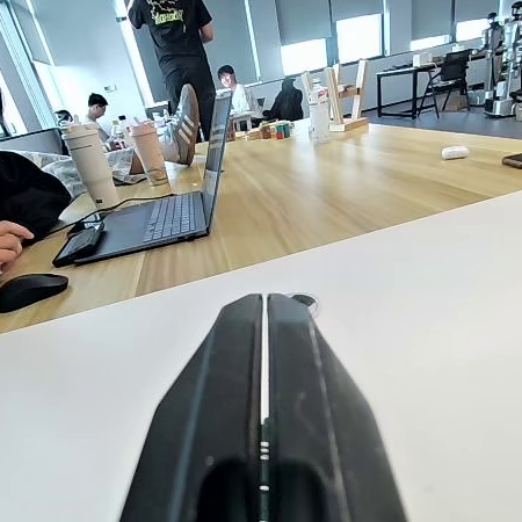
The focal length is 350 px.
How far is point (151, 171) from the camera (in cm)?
99.4
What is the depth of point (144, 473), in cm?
5.3
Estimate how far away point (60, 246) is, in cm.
68.5
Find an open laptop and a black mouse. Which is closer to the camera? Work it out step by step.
Open laptop: pixel (162, 212), depth ~ 71.3 cm
Black mouse: pixel (30, 291), depth ~ 47.8 cm
Compare the depths: 47.8 < 71.3
Closer: black mouse
